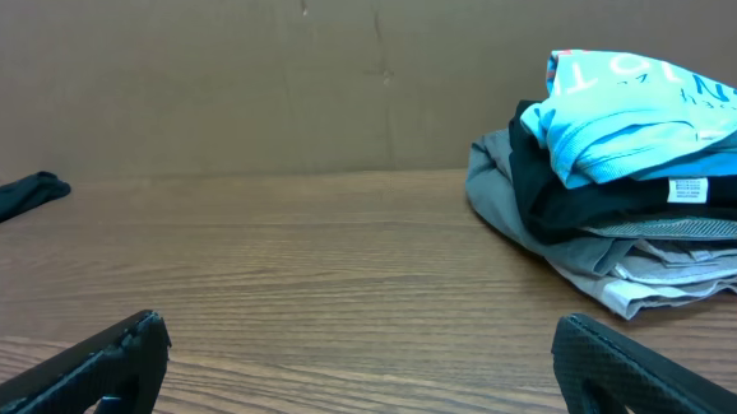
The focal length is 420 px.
Prompt: The white tag seen at (687, 189) right of the gripper? (Y/N)
Response: Y

Prompt: What's the left-right separation from the fingertips to the light blue T-shirt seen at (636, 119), in cm?
Response: right: 21.6

Prompt: How much approach distance remains between the fingertips and the light blue T-shirt, in cm?
Response: 24.3

Prompt: What is the remaining forward travel for the fingers to reach the white tag seen at (687, 189), in cm?
Response: 20.0

